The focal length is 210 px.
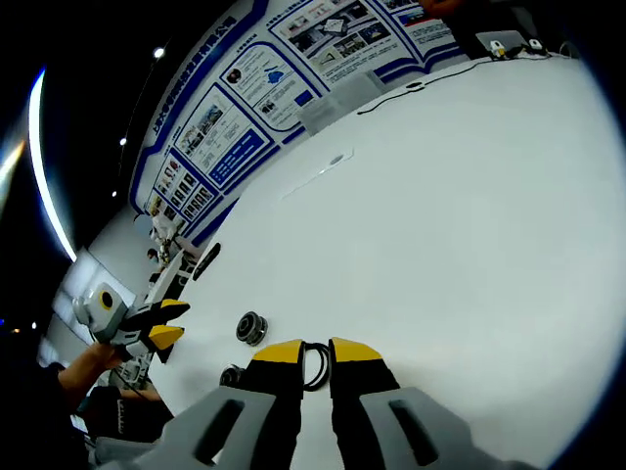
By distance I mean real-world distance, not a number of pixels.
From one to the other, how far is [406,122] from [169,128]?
9.483 ft

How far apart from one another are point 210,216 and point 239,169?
103.7 cm

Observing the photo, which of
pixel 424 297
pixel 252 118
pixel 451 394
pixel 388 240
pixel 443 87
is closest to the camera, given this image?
pixel 451 394

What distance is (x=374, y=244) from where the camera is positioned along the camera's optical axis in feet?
0.707

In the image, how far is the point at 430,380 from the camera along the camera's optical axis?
0.315 feet

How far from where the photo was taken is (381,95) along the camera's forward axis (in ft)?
2.545

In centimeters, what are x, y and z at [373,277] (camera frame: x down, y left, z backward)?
(3.3, -5.3, -18.7)

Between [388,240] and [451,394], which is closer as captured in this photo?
[451,394]

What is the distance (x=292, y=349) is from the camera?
3.59 inches

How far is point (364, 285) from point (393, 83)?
213.2 centimetres

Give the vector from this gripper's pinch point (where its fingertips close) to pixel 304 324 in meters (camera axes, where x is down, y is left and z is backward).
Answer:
(0.022, 0.016, -0.075)

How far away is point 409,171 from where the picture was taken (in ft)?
0.843

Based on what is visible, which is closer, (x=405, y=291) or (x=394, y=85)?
(x=405, y=291)

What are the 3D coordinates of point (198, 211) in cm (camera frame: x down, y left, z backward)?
(-48.5, 187.9, -287.5)

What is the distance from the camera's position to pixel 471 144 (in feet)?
0.655

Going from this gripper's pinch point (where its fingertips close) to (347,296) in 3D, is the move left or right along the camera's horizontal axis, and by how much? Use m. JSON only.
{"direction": "right", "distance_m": 0.025}

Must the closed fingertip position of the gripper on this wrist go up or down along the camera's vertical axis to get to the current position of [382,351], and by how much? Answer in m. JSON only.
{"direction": "down", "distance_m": 0.019}

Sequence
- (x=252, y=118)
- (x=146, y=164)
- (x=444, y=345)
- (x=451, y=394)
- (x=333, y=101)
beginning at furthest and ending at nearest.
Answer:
(x=146, y=164) → (x=252, y=118) → (x=333, y=101) → (x=444, y=345) → (x=451, y=394)

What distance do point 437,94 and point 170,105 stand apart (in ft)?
9.244

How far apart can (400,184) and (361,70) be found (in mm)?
1946

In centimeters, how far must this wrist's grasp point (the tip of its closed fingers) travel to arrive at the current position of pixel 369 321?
5.1

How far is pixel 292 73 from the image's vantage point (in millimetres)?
1486

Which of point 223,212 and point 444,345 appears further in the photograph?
point 223,212

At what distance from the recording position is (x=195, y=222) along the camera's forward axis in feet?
10.010

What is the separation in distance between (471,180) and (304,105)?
206.2 centimetres

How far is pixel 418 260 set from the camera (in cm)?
16.5

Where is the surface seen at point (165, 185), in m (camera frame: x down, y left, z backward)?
(-0.901, 2.382, -2.546)
